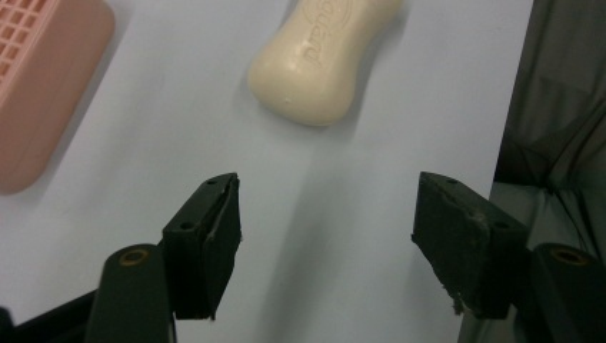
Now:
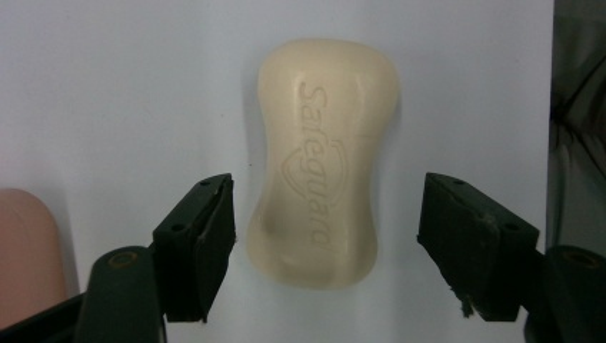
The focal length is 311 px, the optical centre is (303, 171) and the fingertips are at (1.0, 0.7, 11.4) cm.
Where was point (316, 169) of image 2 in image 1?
[327, 9]
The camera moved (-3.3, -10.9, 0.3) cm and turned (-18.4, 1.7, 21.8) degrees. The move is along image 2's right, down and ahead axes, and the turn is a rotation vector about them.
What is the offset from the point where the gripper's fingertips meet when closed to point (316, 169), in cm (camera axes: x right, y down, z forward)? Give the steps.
In image 1: (327, 9)
Lens distortion: small
Without the rotation = (327, 9) rotated by (18.4, -1.7, -21.8) degrees = (222, -142)
Disparity in y = -142 - 169 = -311 px
Pixels from centre = -142 - 171 = -313 px
Depth = (focal length × move down - pixels from centre × move ahead) / disparity = (311 × (-10.9) - (-313) × 0.3) / (-311) = (-3389.9 - (-93.9)) / (-311) = -3296 / (-311) = 10.6 cm
Right of the camera = (x - centre x) × depth / focal length = (316 - 303) × 10.6 / 311 = 0.4 cm
Down from the camera = (y - centre y) × depth / focal length = (169 - 171) × 10.6 / 311 = -0.1 cm
From the fingertips = (right, down, depth) - fingertips = (0.4, -0.1, 10.6) - (1.0, 0.7, 11.4) = (-0.6, -0.8, -0.8) cm
Would the fingertips close on that exact spot? yes
